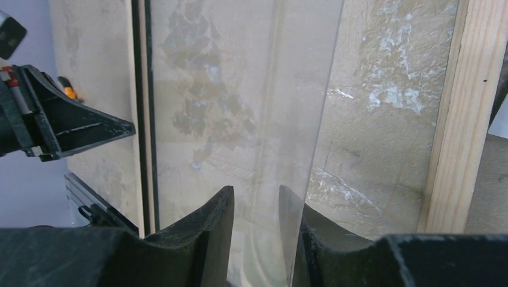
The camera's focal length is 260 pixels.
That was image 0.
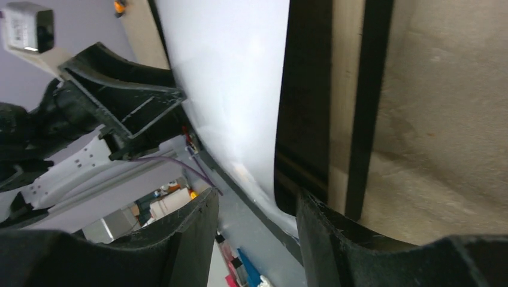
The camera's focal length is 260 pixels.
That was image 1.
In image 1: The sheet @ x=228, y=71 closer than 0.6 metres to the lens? Yes
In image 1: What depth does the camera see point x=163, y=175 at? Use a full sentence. The z-distance from the camera to point x=163, y=175 is 0.946 metres.
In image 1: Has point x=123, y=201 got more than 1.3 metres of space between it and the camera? No
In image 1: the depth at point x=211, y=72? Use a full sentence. Point x=211, y=72 sits 0.262 metres from the camera.
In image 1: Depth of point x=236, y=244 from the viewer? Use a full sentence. Point x=236, y=244 has a depth from the camera of 0.742 metres.
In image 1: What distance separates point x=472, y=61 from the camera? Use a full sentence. The distance from the camera to point x=472, y=61 is 0.095 metres.
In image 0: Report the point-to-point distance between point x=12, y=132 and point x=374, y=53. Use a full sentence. The estimated distance from point x=374, y=53 to point x=12, y=132 is 0.335 metres.
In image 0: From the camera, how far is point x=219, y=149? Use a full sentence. The distance from the camera to point x=219, y=149 is 0.252 metres.
